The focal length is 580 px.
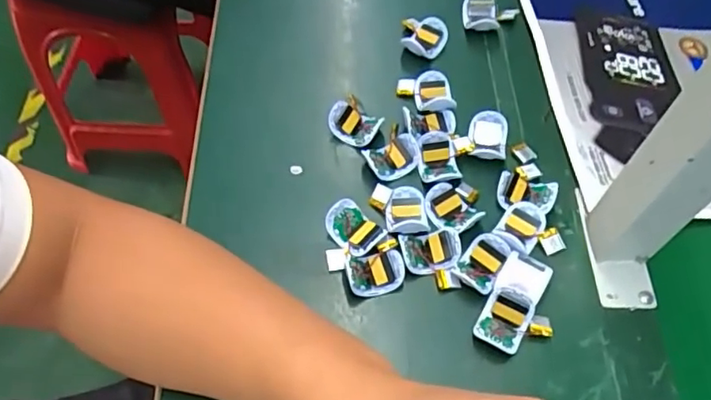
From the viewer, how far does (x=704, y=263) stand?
51.7 cm

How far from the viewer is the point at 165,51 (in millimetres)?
1066

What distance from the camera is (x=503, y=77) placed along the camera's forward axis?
0.511 m

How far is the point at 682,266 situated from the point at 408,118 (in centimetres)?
29.5

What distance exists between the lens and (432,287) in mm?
402

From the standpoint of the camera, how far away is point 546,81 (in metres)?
0.505

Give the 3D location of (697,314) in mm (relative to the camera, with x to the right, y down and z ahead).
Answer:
(325, 109, 543)

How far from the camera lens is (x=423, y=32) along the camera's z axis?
52.6cm

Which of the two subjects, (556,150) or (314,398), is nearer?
(314,398)

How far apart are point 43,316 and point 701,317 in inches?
21.91

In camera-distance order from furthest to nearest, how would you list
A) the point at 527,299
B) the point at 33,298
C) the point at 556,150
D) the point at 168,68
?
the point at 168,68, the point at 556,150, the point at 527,299, the point at 33,298

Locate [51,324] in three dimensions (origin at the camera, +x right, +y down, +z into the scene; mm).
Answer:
(-187, 77, 352)

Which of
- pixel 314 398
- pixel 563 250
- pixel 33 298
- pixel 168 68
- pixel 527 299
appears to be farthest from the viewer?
pixel 168 68

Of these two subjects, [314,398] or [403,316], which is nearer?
[314,398]

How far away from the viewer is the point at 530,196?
43.1 cm

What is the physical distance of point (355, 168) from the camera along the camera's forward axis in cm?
46.5

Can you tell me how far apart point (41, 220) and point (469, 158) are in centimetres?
30.4

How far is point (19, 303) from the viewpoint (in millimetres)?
337

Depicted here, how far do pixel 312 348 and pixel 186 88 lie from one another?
974mm

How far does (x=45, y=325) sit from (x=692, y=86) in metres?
0.393

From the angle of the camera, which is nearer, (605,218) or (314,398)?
(314,398)

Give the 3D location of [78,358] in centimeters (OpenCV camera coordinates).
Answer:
(-56.2, 32.3, 115.6)

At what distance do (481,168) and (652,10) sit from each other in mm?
273
